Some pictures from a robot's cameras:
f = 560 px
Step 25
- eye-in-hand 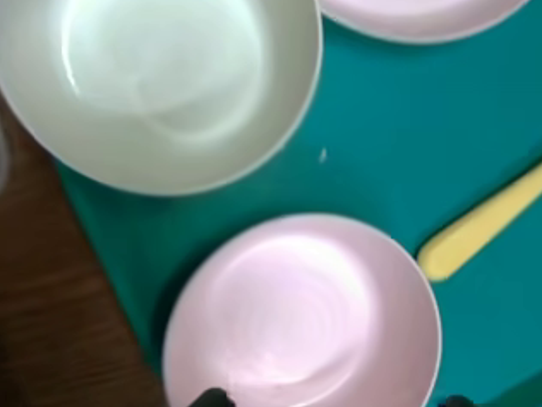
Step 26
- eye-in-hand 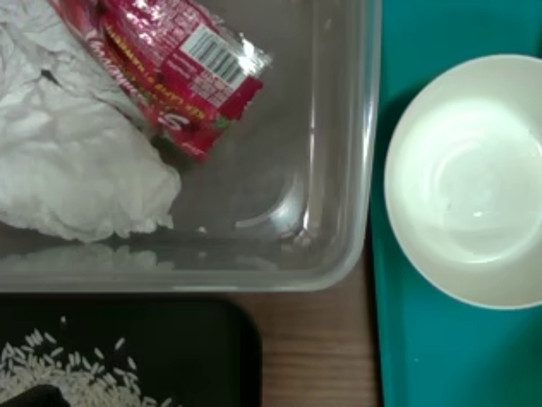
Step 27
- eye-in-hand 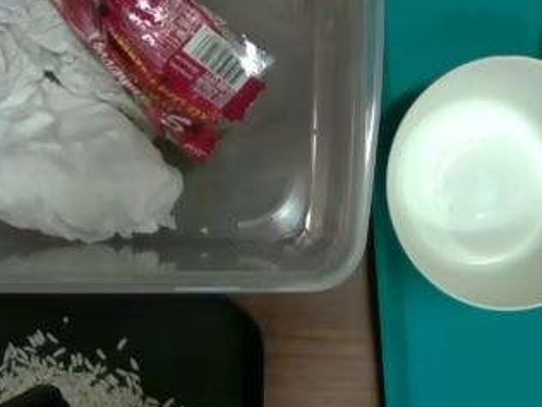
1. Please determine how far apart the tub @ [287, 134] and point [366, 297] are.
about 3.8 in
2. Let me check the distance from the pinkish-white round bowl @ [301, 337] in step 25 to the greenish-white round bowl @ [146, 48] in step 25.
about 5.9 in
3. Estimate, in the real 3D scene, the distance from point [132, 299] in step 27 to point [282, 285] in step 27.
about 4.9 in
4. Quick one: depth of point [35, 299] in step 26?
about 11.6 in
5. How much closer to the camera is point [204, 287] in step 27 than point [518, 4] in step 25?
2.5 in
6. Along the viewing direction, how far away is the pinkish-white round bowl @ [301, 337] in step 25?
about 10.6 in
